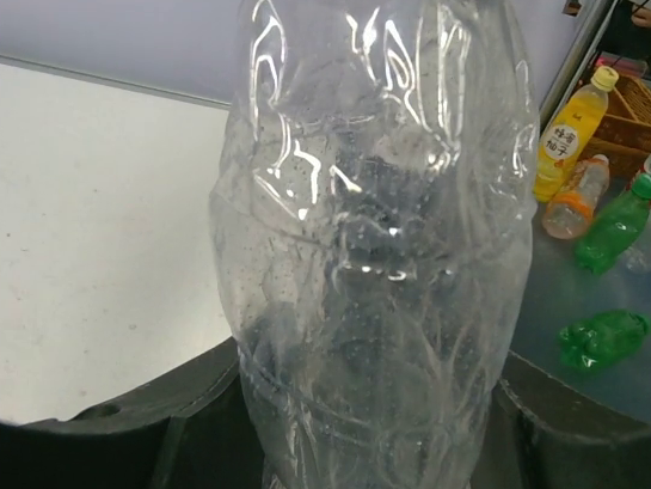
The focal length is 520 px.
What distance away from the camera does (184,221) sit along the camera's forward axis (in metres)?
0.66

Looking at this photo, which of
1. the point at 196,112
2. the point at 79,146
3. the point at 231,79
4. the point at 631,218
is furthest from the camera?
the point at 231,79

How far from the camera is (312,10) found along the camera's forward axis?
86 mm

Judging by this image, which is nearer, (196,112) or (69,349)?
(69,349)

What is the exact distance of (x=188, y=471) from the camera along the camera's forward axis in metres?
0.07

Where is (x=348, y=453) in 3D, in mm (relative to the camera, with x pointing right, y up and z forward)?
(4, -36, 88)

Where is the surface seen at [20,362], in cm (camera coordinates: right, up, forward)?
(-27.9, -11.0, 51.0)

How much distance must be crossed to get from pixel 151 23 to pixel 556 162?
0.64 m

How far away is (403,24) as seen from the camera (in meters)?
0.09

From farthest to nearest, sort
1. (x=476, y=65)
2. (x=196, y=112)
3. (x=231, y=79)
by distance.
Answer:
(x=231, y=79), (x=196, y=112), (x=476, y=65)

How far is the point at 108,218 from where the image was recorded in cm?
64.4

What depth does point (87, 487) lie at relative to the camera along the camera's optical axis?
0.180 ft

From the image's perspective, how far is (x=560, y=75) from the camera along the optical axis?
757mm

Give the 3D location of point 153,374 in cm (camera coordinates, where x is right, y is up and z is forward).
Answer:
(-16.4, -12.6, 51.8)

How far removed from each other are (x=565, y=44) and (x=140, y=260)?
26.97 inches

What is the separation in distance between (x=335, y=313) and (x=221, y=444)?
0.092ft

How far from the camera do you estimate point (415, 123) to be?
0.08 m

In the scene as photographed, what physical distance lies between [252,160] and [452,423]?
0.184 feet

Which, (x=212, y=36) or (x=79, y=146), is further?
(x=212, y=36)

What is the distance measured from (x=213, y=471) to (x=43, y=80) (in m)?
0.86

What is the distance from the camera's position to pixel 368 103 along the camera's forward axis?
84mm

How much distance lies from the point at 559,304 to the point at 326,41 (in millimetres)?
659

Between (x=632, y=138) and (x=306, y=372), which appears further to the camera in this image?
(x=632, y=138)
